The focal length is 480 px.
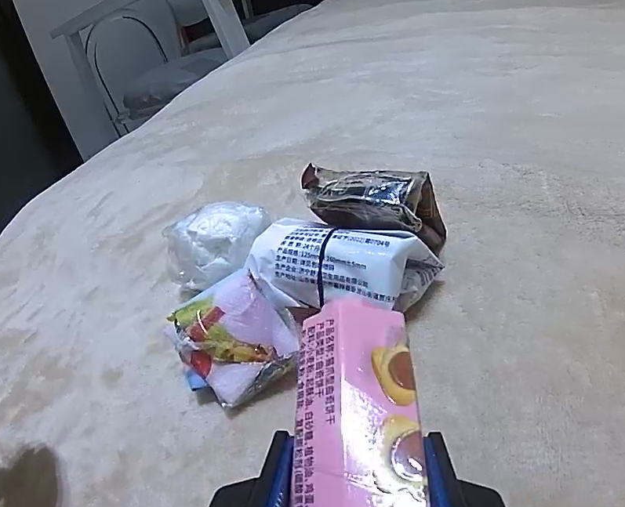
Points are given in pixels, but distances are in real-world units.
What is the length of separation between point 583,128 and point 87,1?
6.324 feet

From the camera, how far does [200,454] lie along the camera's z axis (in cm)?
17.5

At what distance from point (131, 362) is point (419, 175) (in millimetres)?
164

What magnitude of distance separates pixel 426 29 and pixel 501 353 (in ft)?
1.90

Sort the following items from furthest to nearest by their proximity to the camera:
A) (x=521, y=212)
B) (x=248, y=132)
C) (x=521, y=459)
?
(x=248, y=132) > (x=521, y=212) > (x=521, y=459)

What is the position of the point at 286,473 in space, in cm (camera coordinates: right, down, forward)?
(-0.6, 4.7, 9.7)

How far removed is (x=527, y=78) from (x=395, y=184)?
0.27 m

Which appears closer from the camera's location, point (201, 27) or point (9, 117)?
point (9, 117)

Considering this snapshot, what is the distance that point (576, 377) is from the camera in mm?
151

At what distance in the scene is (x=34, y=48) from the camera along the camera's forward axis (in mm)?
1397

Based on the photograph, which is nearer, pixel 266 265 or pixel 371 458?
pixel 371 458

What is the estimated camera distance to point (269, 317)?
188 mm

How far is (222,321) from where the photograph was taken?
0.611ft

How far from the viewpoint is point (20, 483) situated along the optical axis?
0.18m

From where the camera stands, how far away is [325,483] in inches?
3.69

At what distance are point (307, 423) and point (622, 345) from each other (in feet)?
0.42

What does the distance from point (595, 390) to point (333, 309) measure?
10.1 centimetres

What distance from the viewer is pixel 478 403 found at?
0.517ft

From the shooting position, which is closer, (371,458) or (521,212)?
(371,458)

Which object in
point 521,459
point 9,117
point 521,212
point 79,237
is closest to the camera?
point 521,459

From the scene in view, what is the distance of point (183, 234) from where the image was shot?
0.23 metres

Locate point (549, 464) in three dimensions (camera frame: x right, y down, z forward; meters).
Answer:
(0.076, 0.066, 0.131)

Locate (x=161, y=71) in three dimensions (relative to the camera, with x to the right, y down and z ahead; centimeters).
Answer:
(-46.5, -57.2, 136.8)
